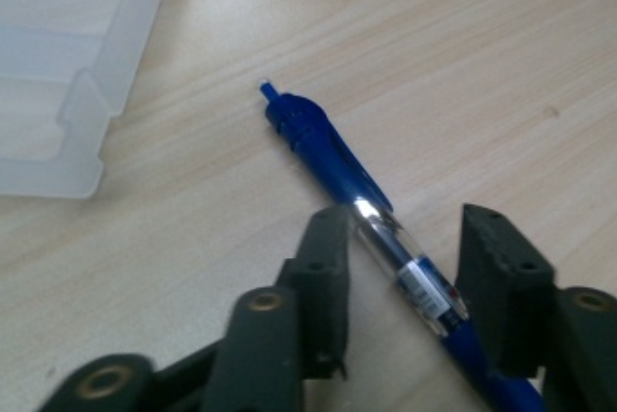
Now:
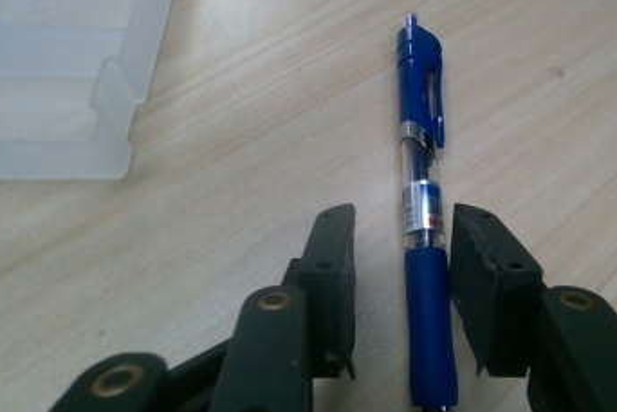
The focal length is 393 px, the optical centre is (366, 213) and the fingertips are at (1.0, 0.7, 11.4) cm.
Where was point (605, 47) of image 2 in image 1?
[601, 90]
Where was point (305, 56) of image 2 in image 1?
[297, 76]
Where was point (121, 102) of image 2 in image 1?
[93, 117]
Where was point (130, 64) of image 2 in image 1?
[107, 76]
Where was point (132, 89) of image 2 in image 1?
[107, 101]
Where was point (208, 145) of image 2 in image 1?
[187, 166]
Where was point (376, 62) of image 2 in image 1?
[370, 88]
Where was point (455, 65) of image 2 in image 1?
[451, 97]
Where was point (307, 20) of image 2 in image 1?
[302, 38]
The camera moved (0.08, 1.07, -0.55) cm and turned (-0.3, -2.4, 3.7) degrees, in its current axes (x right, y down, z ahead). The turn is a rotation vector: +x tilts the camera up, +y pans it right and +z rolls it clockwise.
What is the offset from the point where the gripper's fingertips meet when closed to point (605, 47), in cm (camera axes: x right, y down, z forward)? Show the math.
In image 1: (601, 90)
Lens distortion: small
Without the rotation = (601, 90) rotated by (0.3, 2.4, -3.7) degrees = (616, 69)
Parallax in y = 69 - 47 = 22 px
Pixels from centre = 69 - 213 = -144 px
Depth = (focal length * move down - pixels from centre * move ahead) / parallax = (393 * 1.07 - (-144) * (-0.55)) / 22 = (420.51 - 79.2) / 22 = 341.31 / 22 = 15.5 cm
Right of the camera = (x - centre x) * depth / focal length = (605 - 366) * 15.5 / 393 = 9.4 cm
Down from the camera = (y - centre y) * depth / focal length = (47 - 213) * 15.5 / 393 = -6.5 cm
From the fingertips = (right, down, depth) - fingertips = (9.4, -6.5, 15.5) - (1.0, 0.7, 11.4) = (8.4, -7.2, 4.1) cm
Between the fingers? no
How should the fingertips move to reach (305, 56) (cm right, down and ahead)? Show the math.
In image 1: (297, 76)
Lens distortion: small
Without the rotation = (297, 76) rotated by (0.3, 2.4, -3.7) degrees = (305, 79)
Parallax in y = 79 - 56 = 23 px
Pixels from centre = 79 - 213 = -134 px
Depth = (focal length * move down - pixels from centre * move ahead) / parallax = (393 * 1.07 - (-134) * (-0.55)) / 23 = (420.51 - 73.7) / 23 = 346.81 / 23 = 15.1 cm
Right of the camera = (x - centre x) * depth / focal length = (305 - 366) * 15.1 / 393 = -2.3 cm
Down from the camera = (y - centre y) * depth / focal length = (56 - 213) * 15.1 / 393 = -6.0 cm
From the fingertips = (right, down, depth) - fingertips = (-2.3, -6.0, 15.1) - (1.0, 0.7, 11.4) = (-3.3, -6.7, 3.7) cm
Between the fingers? no
